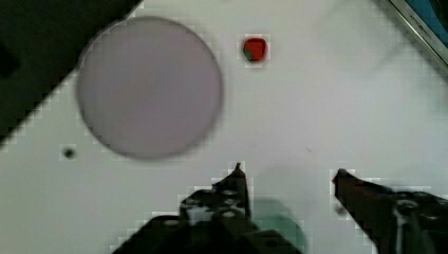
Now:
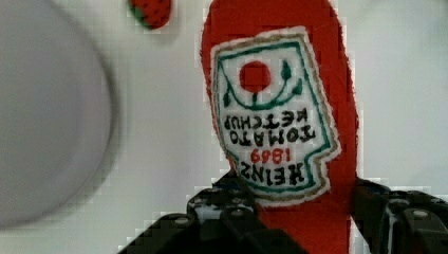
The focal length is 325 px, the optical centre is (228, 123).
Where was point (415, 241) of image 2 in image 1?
on the gripper
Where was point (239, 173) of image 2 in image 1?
moved
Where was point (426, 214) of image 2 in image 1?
on the gripper
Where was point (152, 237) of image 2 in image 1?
on the gripper
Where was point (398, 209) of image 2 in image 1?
on the gripper
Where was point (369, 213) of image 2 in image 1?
on the gripper
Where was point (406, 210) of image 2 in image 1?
on the gripper
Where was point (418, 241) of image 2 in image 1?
on the gripper
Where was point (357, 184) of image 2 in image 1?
on the gripper
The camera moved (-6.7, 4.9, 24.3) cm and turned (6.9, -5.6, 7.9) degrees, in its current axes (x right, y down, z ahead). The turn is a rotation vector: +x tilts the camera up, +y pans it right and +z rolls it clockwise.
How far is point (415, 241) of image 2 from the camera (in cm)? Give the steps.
Match in image 1: it moves with the camera, so can't triangulate
Estimated depth ≈ 9.4 cm
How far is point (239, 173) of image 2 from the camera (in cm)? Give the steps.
Match in image 1: it moved, so can't triangulate
Estimated depth ≈ 15.8 cm
